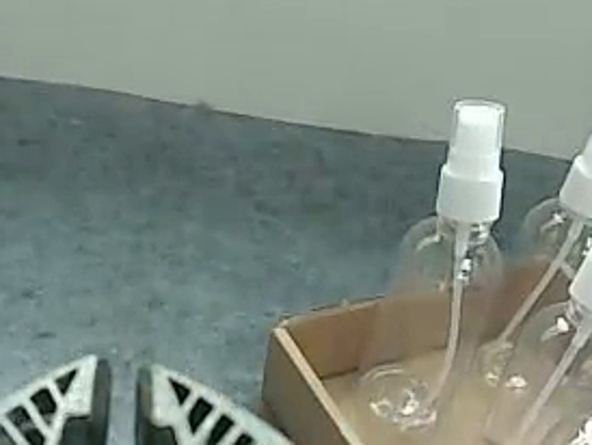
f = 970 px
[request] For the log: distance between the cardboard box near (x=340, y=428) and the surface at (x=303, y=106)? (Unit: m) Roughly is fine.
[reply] 0.28 meters
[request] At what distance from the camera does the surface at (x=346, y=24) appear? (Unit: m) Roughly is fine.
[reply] 0.56 meters
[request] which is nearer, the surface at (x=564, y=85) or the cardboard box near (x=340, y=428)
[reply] the cardboard box near (x=340, y=428)
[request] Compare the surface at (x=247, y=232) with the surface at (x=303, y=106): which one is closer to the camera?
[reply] the surface at (x=247, y=232)
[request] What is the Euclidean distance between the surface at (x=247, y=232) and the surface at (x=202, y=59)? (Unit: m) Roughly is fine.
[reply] 0.13 meters
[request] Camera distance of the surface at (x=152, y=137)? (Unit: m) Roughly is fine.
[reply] 0.55 meters
